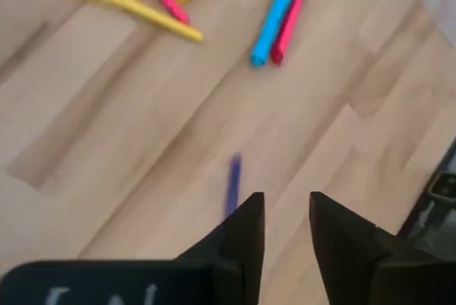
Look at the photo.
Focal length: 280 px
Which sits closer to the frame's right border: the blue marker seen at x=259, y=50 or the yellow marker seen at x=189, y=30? the blue marker
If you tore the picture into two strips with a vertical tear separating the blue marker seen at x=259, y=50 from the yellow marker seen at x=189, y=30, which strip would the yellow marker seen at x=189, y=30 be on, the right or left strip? left
